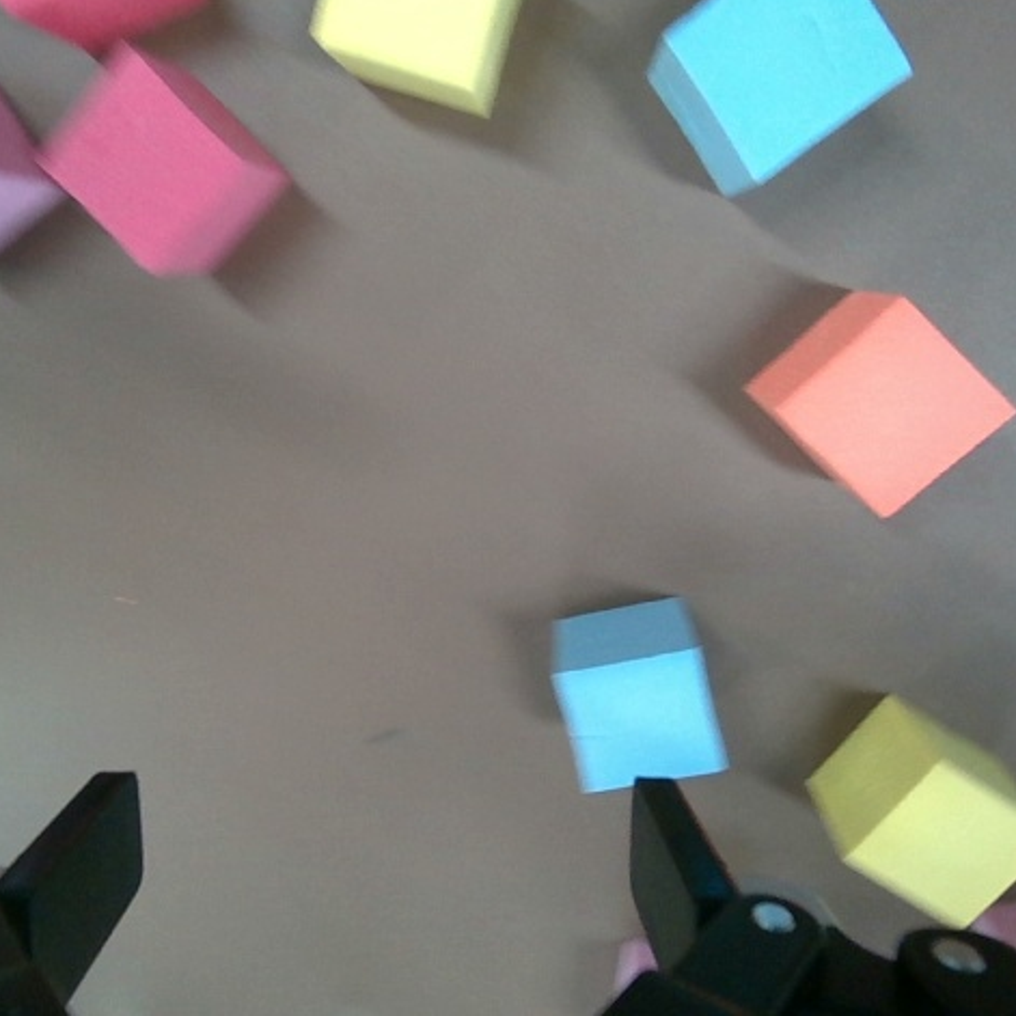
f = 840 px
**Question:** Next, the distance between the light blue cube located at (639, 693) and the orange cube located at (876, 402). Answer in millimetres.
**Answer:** 148 millimetres

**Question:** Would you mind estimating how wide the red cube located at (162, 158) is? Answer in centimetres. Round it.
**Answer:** 9 centimetres

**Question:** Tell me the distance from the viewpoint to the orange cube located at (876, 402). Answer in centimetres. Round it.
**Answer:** 31 centimetres

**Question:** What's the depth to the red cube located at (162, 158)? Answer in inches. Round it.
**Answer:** 13 inches

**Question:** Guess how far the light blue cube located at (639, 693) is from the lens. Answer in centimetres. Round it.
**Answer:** 35 centimetres

